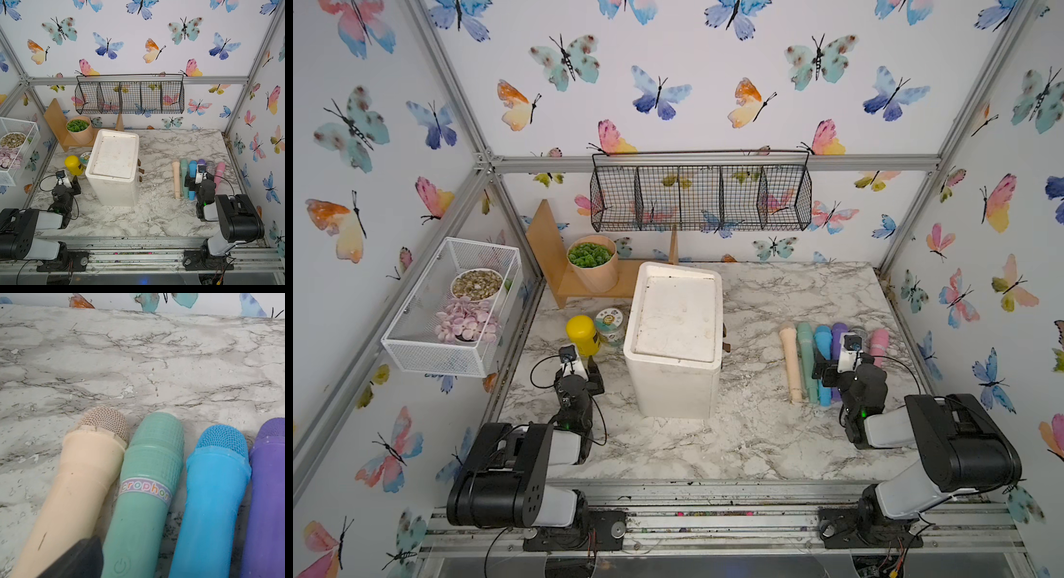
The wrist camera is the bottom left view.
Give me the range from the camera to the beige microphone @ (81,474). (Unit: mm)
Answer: Approximately 191 mm.
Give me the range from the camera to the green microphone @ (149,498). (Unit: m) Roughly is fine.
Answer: It's roughly 0.17 m from the lens.
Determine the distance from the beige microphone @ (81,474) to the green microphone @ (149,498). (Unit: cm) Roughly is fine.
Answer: Around 5 cm, point to point.
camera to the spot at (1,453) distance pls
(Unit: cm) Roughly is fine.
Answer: Depth: 27 cm.
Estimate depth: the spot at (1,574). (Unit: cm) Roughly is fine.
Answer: That's 20 cm.
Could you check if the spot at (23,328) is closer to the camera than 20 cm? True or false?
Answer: false
